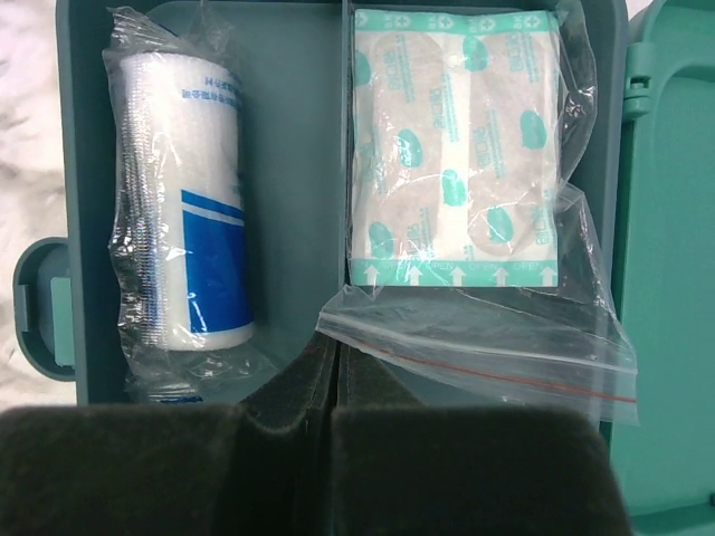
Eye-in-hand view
From where the camera sits, does the point at <663, 287> lie nearer than the point at <363, 274>? Return JSON.
Answer: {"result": false}
The point at <32, 170> or the point at <196, 313>: which one is farther away from the camera? Return JSON.
Answer: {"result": "point at <32, 170>"}
Estimate how far from the lens the point at <274, 36> is. Report lengths in mm. Return JSON.
Answer: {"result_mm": 137}
The point at <308, 79> — depth? Report lengths in mm. Return JSON.
Answer: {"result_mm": 137}
What is the distance between the camera and the point at <427, 212>? Report lengths in mm. Return JSON.
Answer: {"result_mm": 119}
Report the point-to-point distance between the point at <196, 313> and the point at <274, 36>. Report lengths in mm. Return JSON.
Answer: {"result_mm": 90}
